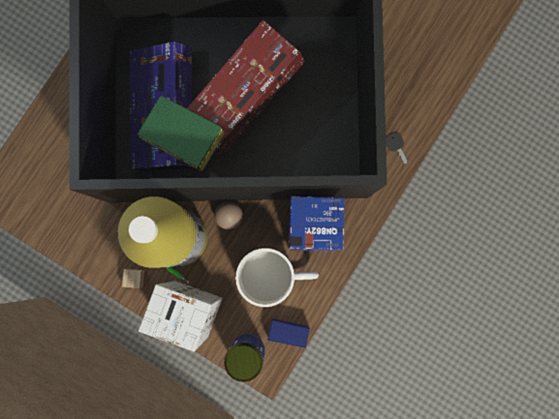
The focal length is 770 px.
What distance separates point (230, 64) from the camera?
1.066m

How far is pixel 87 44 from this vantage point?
1.035m

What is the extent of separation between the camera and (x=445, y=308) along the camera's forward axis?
202.5cm

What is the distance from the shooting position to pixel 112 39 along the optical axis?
1192 mm

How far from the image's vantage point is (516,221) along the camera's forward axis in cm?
203.9

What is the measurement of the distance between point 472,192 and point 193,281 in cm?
108.3

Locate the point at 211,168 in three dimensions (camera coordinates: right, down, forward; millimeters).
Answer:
(-104, -63, 1198)

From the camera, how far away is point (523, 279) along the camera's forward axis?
2029 mm

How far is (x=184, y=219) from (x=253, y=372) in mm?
241

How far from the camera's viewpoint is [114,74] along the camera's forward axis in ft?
3.942

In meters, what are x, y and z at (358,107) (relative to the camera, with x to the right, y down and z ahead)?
(0.123, -0.157, 1.192)

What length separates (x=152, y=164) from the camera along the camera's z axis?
3.750ft

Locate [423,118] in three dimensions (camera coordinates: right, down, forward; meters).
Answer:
(0.226, -0.143, 1.205)

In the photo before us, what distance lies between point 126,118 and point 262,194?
0.269 meters

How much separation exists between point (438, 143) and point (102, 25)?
1157 mm

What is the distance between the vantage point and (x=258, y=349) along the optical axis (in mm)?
1053
